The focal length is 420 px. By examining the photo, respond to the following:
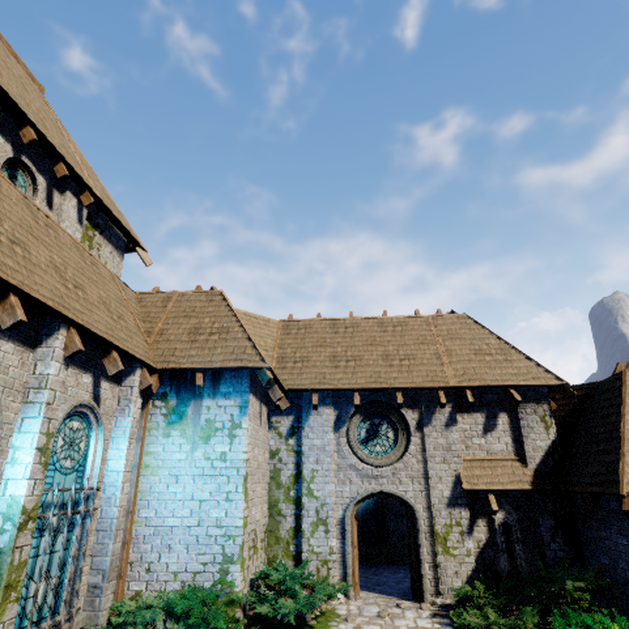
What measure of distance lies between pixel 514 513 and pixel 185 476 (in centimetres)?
937

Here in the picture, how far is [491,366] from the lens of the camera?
1384 cm

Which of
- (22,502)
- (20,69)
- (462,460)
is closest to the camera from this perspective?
(22,502)

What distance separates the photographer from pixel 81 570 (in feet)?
26.6

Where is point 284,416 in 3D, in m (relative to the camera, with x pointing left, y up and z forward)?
(1.00, -3.39, 13.78)

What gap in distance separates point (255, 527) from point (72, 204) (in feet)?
36.5

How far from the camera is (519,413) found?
1310 cm

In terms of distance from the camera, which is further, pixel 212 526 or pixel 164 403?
pixel 164 403

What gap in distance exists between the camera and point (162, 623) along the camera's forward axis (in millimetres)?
8375

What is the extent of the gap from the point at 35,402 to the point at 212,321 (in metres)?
6.00

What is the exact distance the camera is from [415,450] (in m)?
13.0

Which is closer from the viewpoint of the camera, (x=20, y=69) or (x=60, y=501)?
(x=60, y=501)

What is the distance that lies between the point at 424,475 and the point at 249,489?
17.9 feet

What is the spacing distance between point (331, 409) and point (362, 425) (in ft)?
3.79

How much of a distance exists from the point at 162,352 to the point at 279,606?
22.3 feet

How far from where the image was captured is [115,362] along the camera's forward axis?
8.95 m

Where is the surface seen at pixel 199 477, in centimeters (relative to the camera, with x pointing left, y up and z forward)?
(289, -411, 1040)

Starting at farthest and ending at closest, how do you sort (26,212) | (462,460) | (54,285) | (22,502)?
(462,460) > (26,212) > (54,285) > (22,502)

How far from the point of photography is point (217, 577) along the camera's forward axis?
31.4ft

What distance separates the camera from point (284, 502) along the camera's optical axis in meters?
12.8

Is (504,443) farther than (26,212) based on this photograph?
Yes

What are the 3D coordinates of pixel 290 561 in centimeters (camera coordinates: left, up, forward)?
(70, -727, 1221)

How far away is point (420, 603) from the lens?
1154 cm
